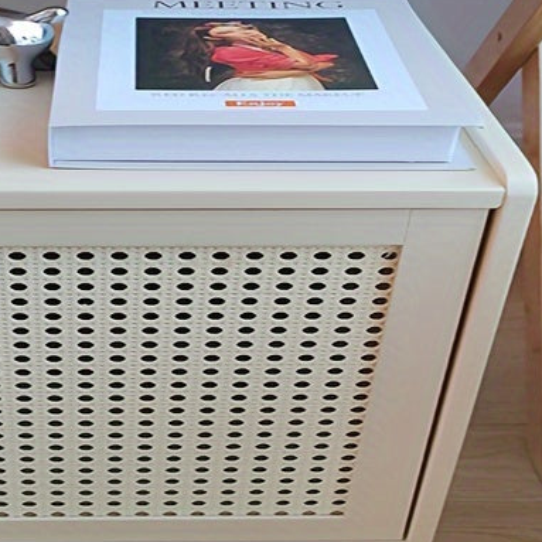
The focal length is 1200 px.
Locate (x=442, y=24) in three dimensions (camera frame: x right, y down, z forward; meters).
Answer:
(0.22, -0.32, 1.58)

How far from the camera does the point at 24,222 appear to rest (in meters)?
0.76

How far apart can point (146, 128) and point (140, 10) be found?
20 cm

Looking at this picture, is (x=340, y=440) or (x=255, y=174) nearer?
(x=255, y=174)

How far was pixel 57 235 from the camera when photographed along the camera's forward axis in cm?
77

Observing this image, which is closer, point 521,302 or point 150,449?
point 150,449

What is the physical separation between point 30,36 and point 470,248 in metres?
0.35

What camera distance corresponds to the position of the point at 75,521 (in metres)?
0.95

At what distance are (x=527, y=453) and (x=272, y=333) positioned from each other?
1.69ft

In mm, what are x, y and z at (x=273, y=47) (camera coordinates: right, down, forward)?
(2, -161, 865)

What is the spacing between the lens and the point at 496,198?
0.79 meters

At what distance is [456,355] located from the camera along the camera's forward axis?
882 mm

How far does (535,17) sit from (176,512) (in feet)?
1.75

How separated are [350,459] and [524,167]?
0.90 ft

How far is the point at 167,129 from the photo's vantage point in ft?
2.52

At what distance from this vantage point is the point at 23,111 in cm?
85

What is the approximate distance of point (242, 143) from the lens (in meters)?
0.78

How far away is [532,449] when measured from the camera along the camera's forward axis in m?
1.26

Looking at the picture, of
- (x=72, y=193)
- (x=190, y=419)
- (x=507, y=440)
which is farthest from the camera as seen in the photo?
(x=507, y=440)

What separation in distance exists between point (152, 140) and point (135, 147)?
12 mm

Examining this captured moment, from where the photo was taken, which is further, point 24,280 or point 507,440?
point 507,440

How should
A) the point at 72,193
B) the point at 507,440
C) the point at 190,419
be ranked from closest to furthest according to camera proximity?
1. the point at 72,193
2. the point at 190,419
3. the point at 507,440

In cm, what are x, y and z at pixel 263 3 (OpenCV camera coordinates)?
(-1, -21, 94)
